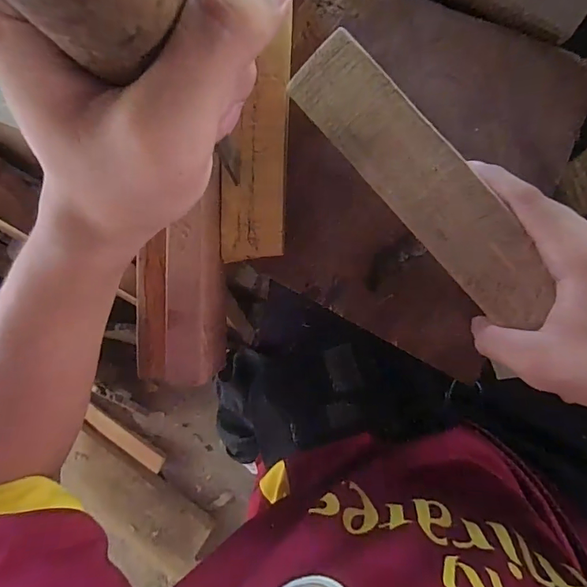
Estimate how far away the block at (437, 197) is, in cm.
24.4
